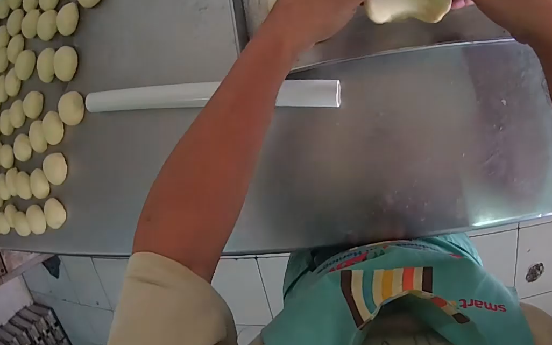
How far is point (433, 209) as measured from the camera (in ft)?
1.28

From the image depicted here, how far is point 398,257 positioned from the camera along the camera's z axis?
0.30 meters

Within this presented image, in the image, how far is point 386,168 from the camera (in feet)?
1.31

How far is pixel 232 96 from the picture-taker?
0.25m

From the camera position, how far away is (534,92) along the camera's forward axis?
1.034ft

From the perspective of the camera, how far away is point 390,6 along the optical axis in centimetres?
30.7

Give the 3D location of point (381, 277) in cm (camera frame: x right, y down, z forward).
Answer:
(10.1, 10.5, 30.3)

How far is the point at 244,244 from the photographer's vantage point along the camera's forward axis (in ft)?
1.57

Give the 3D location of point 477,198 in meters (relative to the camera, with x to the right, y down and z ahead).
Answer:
(0.258, 0.035, 0.371)

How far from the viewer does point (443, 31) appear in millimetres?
375

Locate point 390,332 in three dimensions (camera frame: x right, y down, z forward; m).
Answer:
(0.098, 0.146, 0.261)

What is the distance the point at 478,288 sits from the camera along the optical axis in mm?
248

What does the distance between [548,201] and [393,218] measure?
9.14 inches
